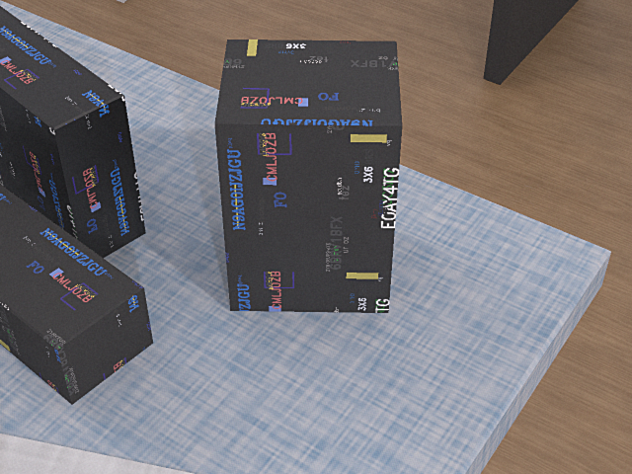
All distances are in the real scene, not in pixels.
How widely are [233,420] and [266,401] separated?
0.017 metres

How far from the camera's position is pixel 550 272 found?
507 mm

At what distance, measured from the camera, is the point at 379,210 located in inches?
17.38

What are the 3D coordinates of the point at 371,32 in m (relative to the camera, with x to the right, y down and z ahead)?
(0.108, -0.397, 1.994)

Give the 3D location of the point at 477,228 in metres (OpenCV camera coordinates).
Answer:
(0.083, -0.004, 0.530)

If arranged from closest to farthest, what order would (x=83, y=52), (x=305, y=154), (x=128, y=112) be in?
(x=305, y=154) → (x=128, y=112) → (x=83, y=52)

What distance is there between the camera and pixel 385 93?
0.425 meters

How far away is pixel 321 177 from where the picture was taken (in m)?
0.429

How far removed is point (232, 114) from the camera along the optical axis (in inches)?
16.31

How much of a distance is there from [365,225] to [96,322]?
0.122 m

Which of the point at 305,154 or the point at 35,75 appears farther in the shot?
the point at 35,75

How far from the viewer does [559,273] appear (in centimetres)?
50.7

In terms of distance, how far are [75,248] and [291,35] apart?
1574 millimetres

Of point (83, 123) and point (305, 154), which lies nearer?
point (305, 154)

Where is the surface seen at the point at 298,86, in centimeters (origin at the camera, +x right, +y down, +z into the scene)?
(-0.7, -6.3, 42.8)

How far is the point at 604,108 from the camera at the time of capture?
181.6 centimetres

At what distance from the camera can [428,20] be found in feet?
6.643

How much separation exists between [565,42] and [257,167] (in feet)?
5.432

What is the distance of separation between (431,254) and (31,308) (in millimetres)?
197

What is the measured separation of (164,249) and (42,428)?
0.383 ft

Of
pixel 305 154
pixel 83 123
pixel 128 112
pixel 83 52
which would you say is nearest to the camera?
pixel 305 154

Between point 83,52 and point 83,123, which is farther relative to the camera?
point 83,52

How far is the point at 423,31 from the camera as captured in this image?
1.996m
